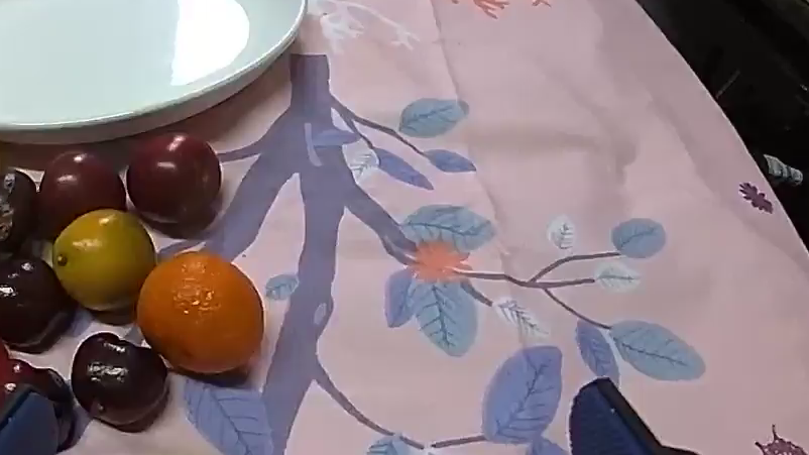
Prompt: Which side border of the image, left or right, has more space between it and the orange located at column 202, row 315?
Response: right

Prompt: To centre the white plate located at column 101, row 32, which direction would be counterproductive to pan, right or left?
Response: right

